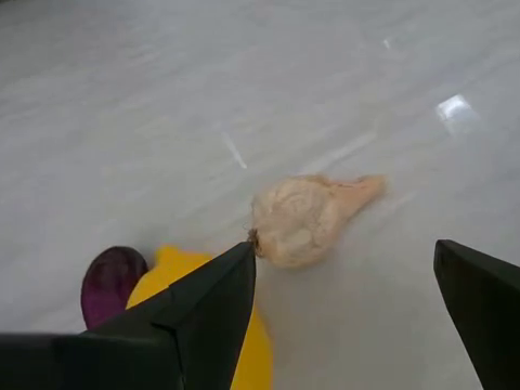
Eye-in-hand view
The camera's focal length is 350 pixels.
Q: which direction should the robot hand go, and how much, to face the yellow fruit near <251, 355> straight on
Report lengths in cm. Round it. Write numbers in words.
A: three centimetres to the left / five centimetres down
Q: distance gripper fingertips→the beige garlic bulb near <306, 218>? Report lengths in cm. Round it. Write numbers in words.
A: four centimetres
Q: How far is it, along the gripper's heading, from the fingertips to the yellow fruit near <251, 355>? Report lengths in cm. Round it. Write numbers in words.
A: one centimetre
